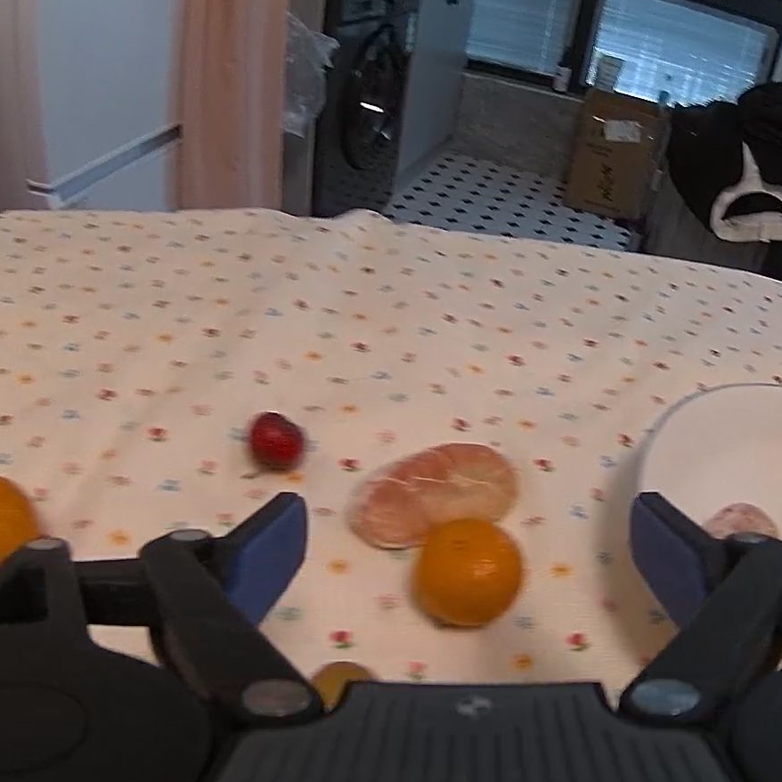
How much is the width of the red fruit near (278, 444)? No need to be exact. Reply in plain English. That'd be about 1in.
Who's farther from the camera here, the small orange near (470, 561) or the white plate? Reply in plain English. Farther: the white plate
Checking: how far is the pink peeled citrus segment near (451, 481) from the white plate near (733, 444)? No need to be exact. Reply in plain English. Roughly 5in in a straight line.
